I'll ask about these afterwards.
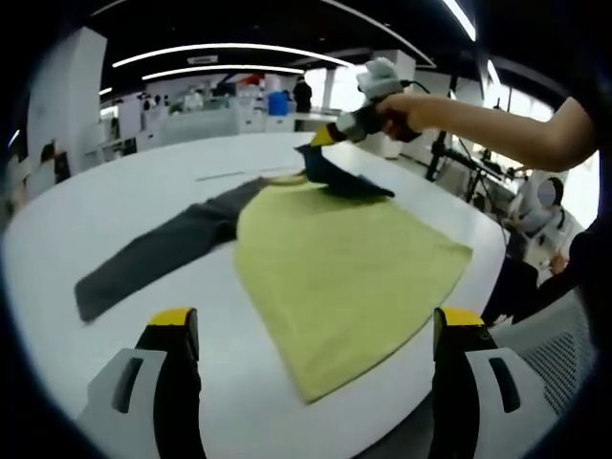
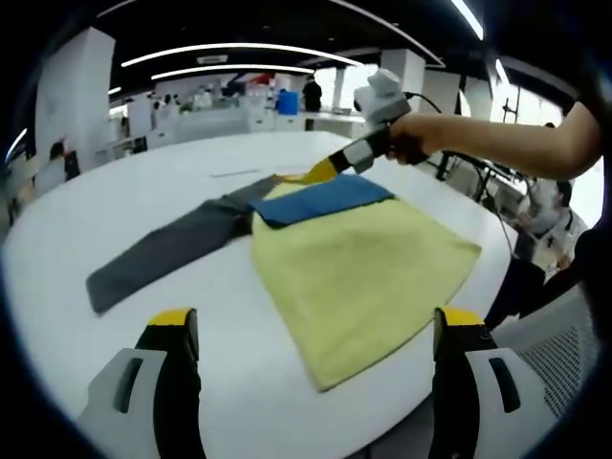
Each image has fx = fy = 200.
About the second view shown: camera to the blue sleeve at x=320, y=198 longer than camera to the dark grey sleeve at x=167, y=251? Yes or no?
Yes
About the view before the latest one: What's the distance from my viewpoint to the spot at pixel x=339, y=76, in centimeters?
462.6 centimeters
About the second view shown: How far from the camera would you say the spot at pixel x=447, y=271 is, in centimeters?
26.0 centimeters
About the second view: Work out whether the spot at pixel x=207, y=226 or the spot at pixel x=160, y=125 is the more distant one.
The spot at pixel x=160, y=125
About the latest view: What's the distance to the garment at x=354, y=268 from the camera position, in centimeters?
26.0 centimeters
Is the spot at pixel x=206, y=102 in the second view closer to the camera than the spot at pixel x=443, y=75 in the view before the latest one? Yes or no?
No
